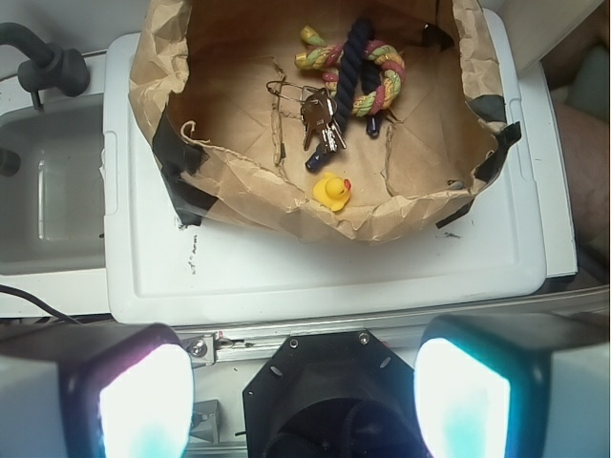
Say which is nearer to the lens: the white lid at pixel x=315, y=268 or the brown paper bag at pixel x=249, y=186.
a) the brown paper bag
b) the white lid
a
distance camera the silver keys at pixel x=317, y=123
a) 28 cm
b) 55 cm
a
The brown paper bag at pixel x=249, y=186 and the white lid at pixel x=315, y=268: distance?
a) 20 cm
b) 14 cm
b
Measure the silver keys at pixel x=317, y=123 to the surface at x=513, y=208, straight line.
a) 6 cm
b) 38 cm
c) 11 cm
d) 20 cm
d
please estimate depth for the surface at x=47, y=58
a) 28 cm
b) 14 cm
a
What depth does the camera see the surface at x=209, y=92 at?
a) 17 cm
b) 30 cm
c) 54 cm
b
